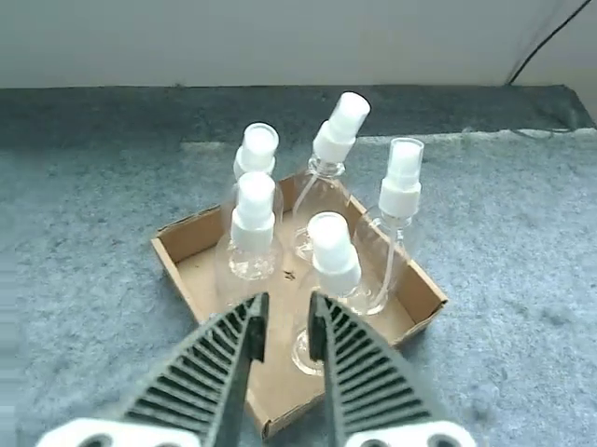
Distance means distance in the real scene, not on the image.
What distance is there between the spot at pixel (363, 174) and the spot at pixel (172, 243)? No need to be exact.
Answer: 20 centimetres
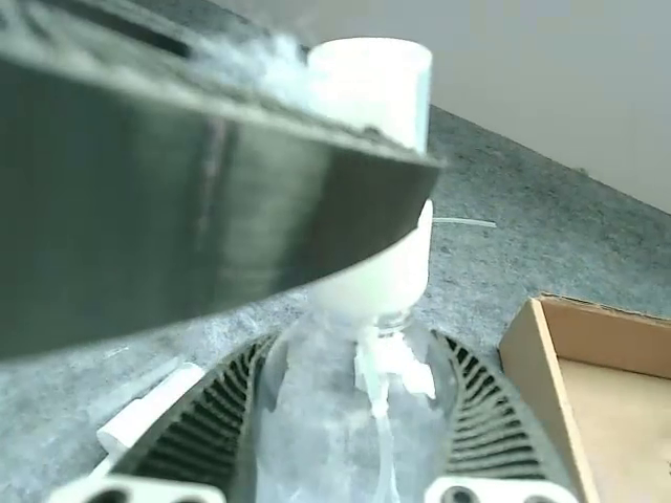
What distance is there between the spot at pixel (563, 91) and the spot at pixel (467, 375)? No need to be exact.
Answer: 37 centimetres
